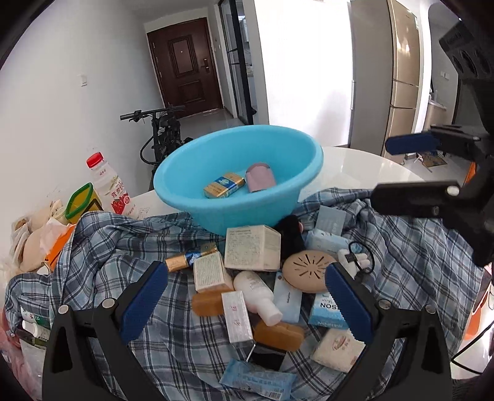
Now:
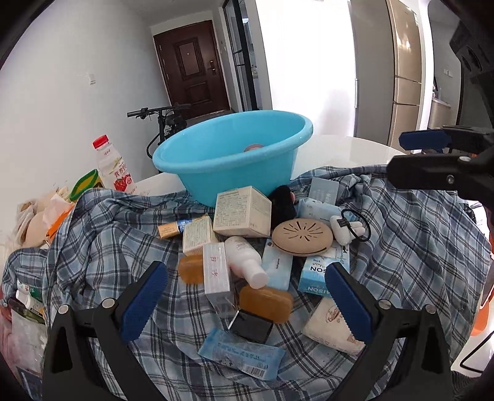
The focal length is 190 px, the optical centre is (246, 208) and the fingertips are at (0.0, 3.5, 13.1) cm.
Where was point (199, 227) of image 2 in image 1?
[211, 264]
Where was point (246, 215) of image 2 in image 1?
[259, 257]
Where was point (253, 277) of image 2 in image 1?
[270, 318]
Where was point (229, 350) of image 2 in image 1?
[249, 380]
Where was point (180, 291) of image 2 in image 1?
[194, 323]
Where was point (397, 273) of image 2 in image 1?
[396, 300]
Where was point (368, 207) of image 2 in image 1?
[373, 237]
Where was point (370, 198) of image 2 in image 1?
[374, 227]
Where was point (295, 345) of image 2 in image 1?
[304, 368]
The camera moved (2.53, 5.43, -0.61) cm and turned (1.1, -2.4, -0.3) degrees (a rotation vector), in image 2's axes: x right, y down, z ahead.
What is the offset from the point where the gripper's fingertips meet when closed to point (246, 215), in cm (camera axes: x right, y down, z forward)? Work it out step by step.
Match in image 1: (259, 257)
Lens distortion: small
With the camera's turn undone = (259, 257) rotated by (-1.1, 2.4, 0.3) degrees = (267, 261)
Shift in y = 261 − 215 = 46 px
Pixels from centre = 261 − 208 = 53 px
Depth = (focal length × move down − pixels from centre × move ahead) / shift = (190 × 5.43 − 53 × (-0.61)) / 46 = (1031.7 − (-32.33)) / 46 = 1064.03 / 46 = 23.1 cm
Right of the camera = (x − centre x) × depth / focal length = (246 − 246) × 23.1 / 190 = 0.0 cm
Down from the camera = (y − centre y) × depth / focal length = (215 − 208) × 23.1 / 190 = 0.9 cm
Offset = (right, down, depth) − fingertips = (0.0, 0.9, 23.1) − (0.0, 3.5, 13.1) = (0.0, -2.6, 10.0) cm
If I closed now, would that point be between the fingertips? no
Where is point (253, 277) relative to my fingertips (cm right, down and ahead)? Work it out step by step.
Match in image 1: (270, 318)
Lens distortion: too large to triangulate
Depth by eye ≈ 18.8 cm
Right of the camera ≈ 0.7 cm
Down from the camera ≈ 7.2 cm
Offset = (right, down, depth) − fingertips = (0.7, 7.2, 18.8) − (0.0, 3.5, 13.1) = (0.7, 3.7, 5.7) cm
If I closed now, would that point be between the fingertips? no
